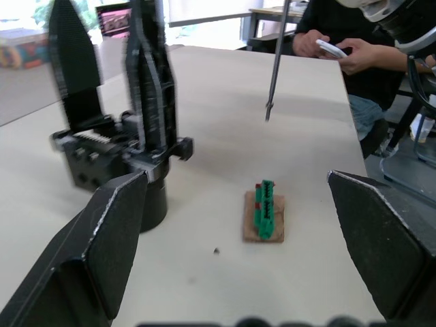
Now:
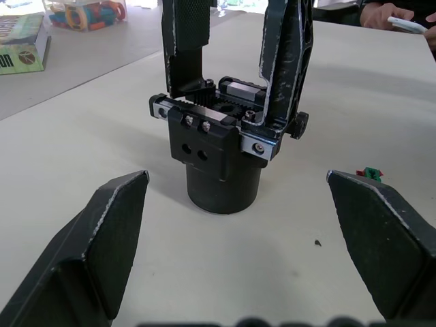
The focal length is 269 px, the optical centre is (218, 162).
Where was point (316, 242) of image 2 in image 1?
[215, 250]
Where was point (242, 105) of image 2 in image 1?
[136, 136]
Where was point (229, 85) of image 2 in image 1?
[126, 118]
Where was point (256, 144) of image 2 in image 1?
[140, 168]
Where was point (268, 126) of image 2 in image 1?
[149, 152]
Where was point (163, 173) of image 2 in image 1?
[80, 202]
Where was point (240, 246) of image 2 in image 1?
[144, 262]
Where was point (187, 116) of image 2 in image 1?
[79, 149]
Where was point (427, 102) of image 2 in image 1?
[330, 119]
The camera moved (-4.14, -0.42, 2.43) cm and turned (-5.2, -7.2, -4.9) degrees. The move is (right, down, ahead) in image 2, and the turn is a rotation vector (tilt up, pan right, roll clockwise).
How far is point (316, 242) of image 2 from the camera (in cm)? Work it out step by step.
Same point in image 1: (215, 250)
Lens distortion: small
Without the rotation = (215, 250) rotated by (5.2, 7.2, 4.9) degrees = (242, 225)
Parallax in x = 242 - 316 = -74 px
Pixels from centre = 242 - 218 = 24 px
Depth = (focal length * move right - pixels from centre * move ahead) / parallax = (269 * (-4.14) - 24 * 2.43) / (-74) = (-1113.66 - 58.32) / (-74) = -1171.98 / (-74) = 15.8 cm
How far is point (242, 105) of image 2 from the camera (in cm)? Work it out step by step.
Same point in image 1: (136, 136)
Lens distortion: small
Without the rotation = (136, 136) rotated by (5.2, 7.2, 4.9) degrees = (174, 107)
Parallax in x = 174 - 242 = -68 px
Pixels from centre = 174 - 218 = -44 px
Depth = (focal length * move right - pixels from centre * move ahead) / parallax = (269 * (-4.14) - (-44) * 2.43) / (-68) = (-1113.66 - (-106.92)) / (-68) = -1006.74 / (-68) = 14.8 cm
